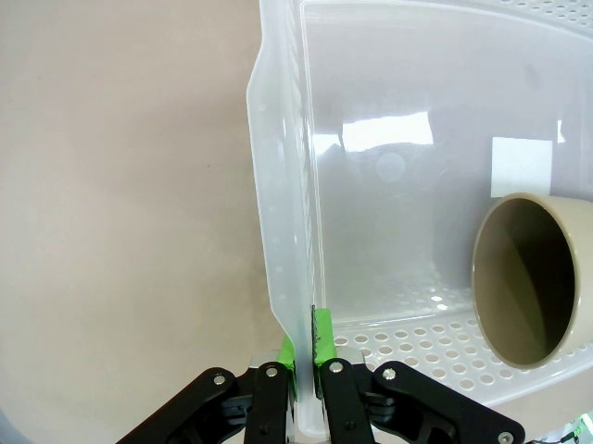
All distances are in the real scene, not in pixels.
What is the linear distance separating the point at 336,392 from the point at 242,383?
3.0 centimetres

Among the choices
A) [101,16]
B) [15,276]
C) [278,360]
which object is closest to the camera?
[278,360]

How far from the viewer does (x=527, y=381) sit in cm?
13.9

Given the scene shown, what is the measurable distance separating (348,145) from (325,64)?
0.045 m

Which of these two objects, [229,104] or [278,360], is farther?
[229,104]

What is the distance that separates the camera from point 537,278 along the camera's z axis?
0.169m

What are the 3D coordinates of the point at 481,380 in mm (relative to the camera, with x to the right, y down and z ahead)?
(96, 80, 143)

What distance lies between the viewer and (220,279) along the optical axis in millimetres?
196

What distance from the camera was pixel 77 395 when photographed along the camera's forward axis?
9.51 inches

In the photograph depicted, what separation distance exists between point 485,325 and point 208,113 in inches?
7.59

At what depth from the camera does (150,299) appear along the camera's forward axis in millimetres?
202

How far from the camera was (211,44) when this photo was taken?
6.17 inches

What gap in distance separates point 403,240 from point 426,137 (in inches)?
2.34

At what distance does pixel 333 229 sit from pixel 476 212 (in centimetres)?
8.7

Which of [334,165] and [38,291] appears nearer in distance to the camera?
[334,165]

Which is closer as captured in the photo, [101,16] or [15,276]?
[101,16]

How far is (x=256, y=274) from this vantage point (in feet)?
0.637

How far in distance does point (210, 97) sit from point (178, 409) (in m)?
0.147

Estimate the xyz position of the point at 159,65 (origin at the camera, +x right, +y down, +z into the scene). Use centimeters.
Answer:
(-7.5, -8.9, 16.0)

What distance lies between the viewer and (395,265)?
0.190 metres

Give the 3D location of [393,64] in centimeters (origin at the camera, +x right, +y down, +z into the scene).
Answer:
(5.1, -8.5, 15.7)

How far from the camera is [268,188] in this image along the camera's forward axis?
3.70 inches

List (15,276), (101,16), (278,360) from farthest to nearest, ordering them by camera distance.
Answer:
(15,276), (101,16), (278,360)
